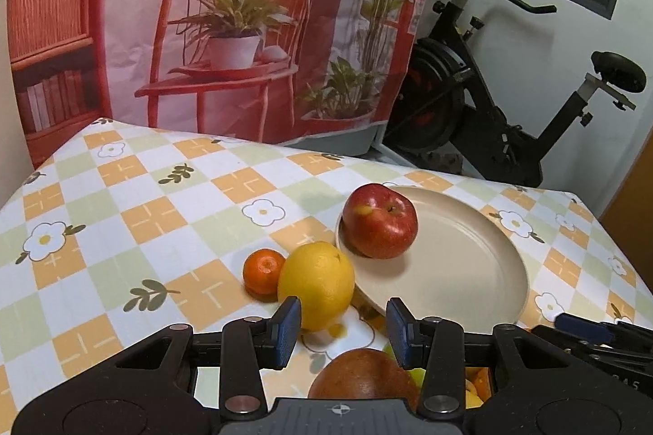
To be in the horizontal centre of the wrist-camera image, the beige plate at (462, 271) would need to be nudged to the left.
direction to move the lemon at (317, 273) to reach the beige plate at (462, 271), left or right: right
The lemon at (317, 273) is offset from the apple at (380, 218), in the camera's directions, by 48 mm left, 38 mm down and 51 mm back.
